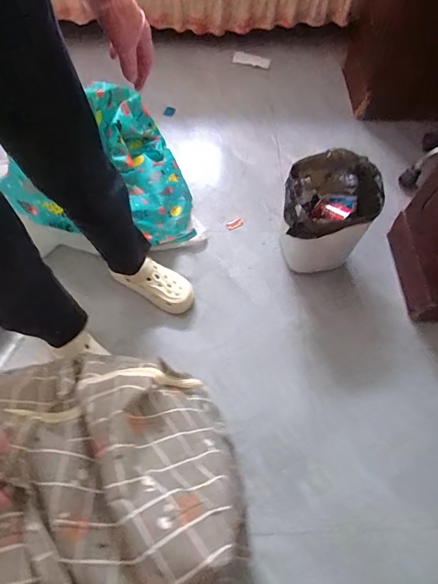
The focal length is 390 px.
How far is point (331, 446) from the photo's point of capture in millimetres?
928

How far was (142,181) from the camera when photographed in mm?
1134

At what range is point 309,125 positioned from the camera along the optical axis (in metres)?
1.499

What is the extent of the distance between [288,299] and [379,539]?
0.603m

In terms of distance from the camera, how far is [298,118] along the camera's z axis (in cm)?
151.4

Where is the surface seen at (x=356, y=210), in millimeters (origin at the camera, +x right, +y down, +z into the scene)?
(356, -211, 1009)

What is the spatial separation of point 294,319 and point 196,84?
1073mm

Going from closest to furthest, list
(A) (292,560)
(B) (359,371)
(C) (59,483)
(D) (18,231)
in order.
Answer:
(C) (59,483), (D) (18,231), (A) (292,560), (B) (359,371)

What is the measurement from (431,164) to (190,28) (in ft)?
3.464

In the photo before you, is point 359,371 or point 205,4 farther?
point 205,4

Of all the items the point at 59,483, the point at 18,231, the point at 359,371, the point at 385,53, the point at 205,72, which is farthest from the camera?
the point at 205,72

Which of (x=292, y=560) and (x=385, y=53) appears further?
(x=385, y=53)

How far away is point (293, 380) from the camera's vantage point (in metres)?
0.995

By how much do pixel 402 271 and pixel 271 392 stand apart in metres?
0.530

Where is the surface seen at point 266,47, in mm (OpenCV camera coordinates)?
(194, -989, 1574)

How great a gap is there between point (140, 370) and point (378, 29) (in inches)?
60.67

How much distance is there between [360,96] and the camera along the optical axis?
1476 mm

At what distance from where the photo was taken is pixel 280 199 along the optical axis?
1268mm

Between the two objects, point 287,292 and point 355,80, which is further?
point 355,80

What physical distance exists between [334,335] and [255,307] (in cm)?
22.5

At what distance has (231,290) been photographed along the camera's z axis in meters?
1.113

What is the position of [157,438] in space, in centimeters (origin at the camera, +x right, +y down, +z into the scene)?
(-8.6, 20.5, 54.2)

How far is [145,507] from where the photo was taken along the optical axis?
0.437 meters
